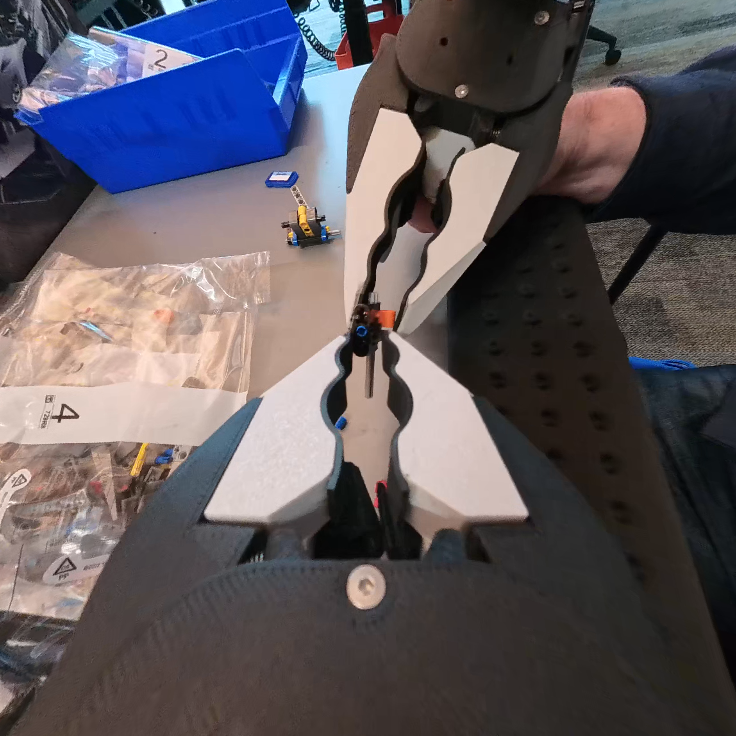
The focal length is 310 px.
[INFO] distance the surface at (195, 79) to the surface at (182, 359): 290 mm
[INFO] the surface at (298, 113) depth (from camera): 440 mm
[INFO] camera range to the surface at (210, 7): 415 mm
[INFO] the surface at (195, 79) or the surface at (386, 120) nearer camera: the surface at (386, 120)
[INFO] camera range to the surface at (540, 79): 133 mm
[INFO] depth reading for the surface at (182, 359): 260 mm
[INFO] the surface at (12, 570) distance from lens: 188 mm
[INFO] real distance the surface at (12, 570) to the surface at (298, 113): 550 mm
